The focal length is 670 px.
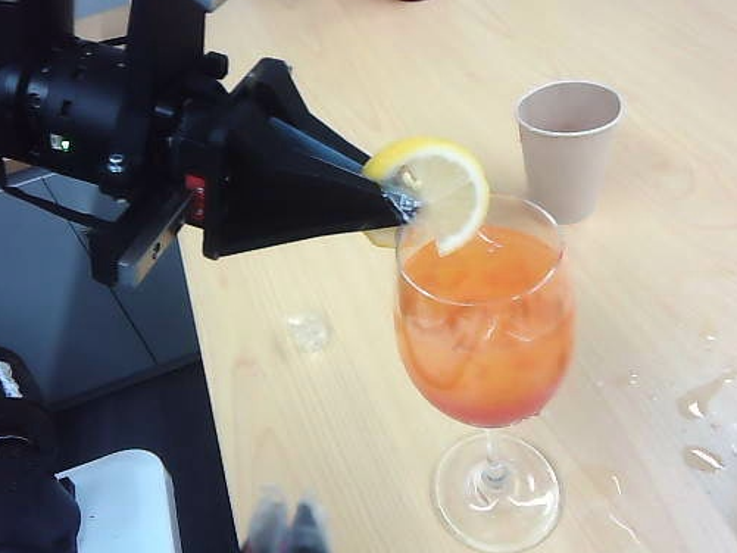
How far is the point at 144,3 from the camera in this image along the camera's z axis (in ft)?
0.688

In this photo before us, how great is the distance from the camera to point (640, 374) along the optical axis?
437mm

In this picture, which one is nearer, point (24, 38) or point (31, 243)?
point (24, 38)

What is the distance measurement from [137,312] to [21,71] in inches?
42.55

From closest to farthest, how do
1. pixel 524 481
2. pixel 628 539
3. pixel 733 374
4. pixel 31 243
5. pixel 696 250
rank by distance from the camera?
pixel 628 539 → pixel 524 481 → pixel 733 374 → pixel 696 250 → pixel 31 243

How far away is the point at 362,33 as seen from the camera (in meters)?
0.846

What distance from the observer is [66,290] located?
118.7 cm

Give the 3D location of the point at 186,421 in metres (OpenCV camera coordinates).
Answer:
(-0.365, 0.290, 1.342)

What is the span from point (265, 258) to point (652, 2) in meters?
0.551

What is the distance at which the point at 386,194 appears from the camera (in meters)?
0.262

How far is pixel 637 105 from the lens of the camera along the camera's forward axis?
64.0 cm

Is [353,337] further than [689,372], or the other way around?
[353,337]

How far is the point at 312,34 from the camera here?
0.866 metres

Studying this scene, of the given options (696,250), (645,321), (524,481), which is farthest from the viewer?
(696,250)

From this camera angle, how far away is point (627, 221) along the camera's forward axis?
0.534 meters

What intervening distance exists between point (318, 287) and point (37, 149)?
0.302 m

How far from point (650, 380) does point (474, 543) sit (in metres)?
0.155

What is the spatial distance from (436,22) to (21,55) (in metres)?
0.664

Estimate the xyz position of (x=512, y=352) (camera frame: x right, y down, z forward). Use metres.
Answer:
(0.054, 0.029, 0.255)

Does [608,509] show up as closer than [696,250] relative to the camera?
Yes

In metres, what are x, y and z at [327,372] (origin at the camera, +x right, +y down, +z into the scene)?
(-0.029, 0.069, 0.478)

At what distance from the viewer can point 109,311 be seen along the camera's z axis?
1.247 m

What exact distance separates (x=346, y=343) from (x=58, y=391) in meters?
1.064
